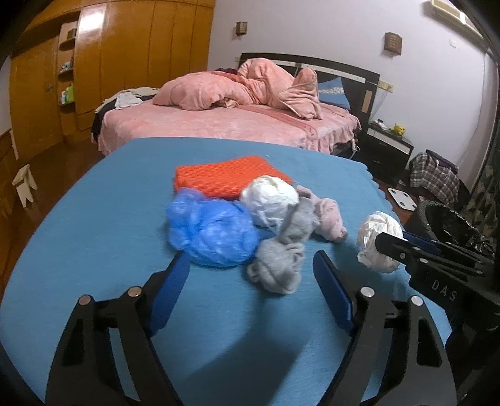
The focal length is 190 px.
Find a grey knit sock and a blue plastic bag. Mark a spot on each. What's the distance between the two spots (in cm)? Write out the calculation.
Grey knit sock: at (277, 265), depth ≈ 14.0 cm
Blue plastic bag: at (217, 233), depth ≈ 15.9 cm
Difference across the image ≈ 5.2 cm
Depth difference = 15.9 − 14.0 = 1.9 cm
Total distance = √(difference across the image² + depth difference²) = √(5.2² + 1.9²) = 5.5 cm
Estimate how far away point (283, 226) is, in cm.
15.7
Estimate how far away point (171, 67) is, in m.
2.32
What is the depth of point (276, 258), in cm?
14.4
